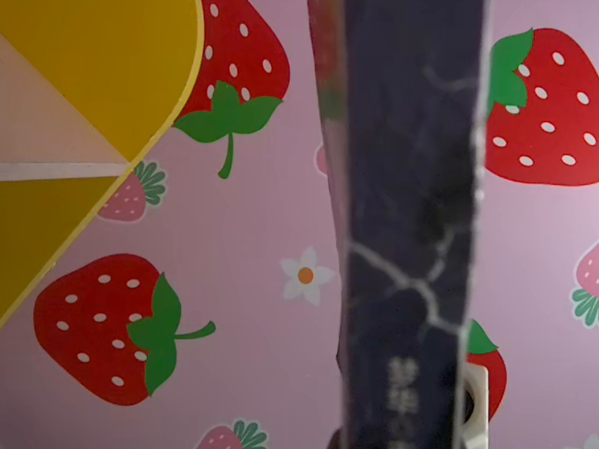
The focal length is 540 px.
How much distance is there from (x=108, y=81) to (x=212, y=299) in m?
0.325

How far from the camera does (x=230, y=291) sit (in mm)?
685

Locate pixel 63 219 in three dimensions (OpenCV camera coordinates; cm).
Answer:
(-16.8, -0.7, 44.2)

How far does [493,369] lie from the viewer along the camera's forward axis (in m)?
0.618

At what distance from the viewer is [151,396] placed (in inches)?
28.40

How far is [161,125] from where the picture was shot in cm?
41.8

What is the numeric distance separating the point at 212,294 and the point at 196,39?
350 mm

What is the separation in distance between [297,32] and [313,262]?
0.845 feet

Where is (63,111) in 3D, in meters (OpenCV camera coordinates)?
(-0.162, -0.078, 0.412)

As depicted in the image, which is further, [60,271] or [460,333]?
[60,271]

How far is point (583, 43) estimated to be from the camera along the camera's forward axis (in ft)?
1.800

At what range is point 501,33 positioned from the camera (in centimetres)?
57.2

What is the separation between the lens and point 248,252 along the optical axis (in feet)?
2.217

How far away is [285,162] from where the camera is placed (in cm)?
65.5

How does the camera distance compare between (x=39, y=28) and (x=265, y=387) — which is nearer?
(x=39, y=28)

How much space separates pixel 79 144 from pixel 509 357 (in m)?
0.488

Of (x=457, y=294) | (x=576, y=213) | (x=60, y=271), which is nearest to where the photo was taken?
(x=457, y=294)
